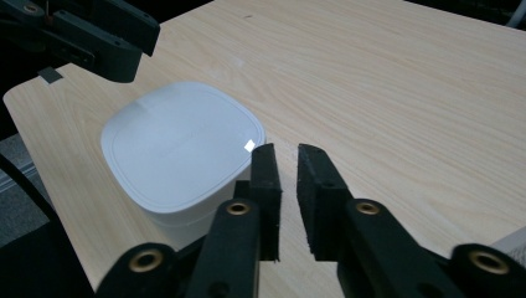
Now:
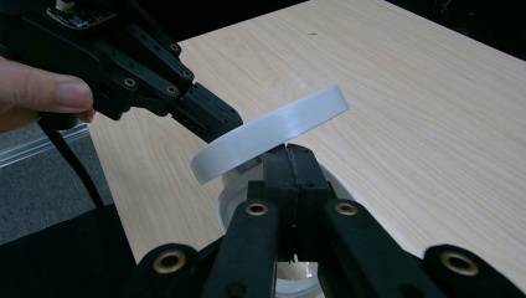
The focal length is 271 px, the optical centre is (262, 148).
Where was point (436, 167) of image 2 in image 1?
[370, 113]
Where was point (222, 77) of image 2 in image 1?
[160, 68]
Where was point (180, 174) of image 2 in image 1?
hidden
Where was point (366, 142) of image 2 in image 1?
[303, 102]
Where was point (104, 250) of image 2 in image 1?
[60, 258]
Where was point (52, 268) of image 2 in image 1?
[2, 288]
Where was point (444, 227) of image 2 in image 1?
[381, 165]
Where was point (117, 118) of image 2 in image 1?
moved
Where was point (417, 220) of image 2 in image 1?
[355, 163]
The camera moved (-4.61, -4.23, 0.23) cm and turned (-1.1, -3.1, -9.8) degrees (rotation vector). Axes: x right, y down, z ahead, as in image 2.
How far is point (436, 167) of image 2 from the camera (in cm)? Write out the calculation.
Same point in image 1: (370, 113)
Lens distortion: small
Without the rotation = (370, 113) rotated by (1.1, 3.1, 9.8) degrees = (393, 127)
Parallax in x = 393 - 436 = -43 px
Pixels from centre = 393 - 262 = 131 px
Depth = (focal length · move right - pixels from centre · move ahead) / parallax = (271 · (-4.61) - 131 · 0.23) / (-43) = (-1249.31 - 30.13) / (-43) = -1279.44 / (-43) = 29.8 cm
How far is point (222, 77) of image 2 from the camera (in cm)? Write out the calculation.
Same point in image 1: (160, 68)
Lens distortion: small
Without the rotation = (160, 68) rotated by (1.1, 3.1, 9.8) degrees = (191, 49)
Parallax in x = 191 - 222 = -31 px
Pixels from centre = 191 - 262 = -71 px
Depth = (focal length · move right - pixels from centre · move ahead) / parallax = (271 · (-4.61) - (-71) · 0.23) / (-31) = (-1249.31 - (-16.33)) / (-31) = -1232.98 / (-31) = 39.8 cm
